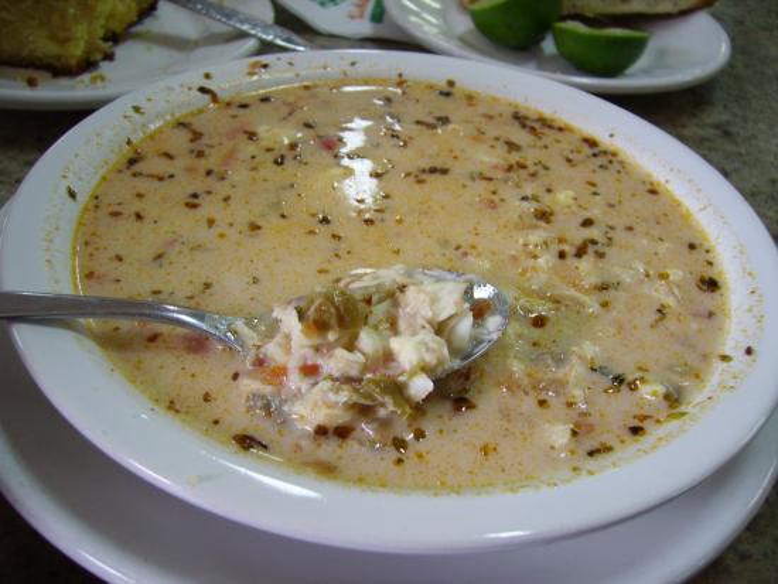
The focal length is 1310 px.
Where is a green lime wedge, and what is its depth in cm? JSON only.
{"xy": [599, 47], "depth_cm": 61.5}
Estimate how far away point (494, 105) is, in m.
0.538
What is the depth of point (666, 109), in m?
0.649
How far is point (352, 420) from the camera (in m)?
0.391
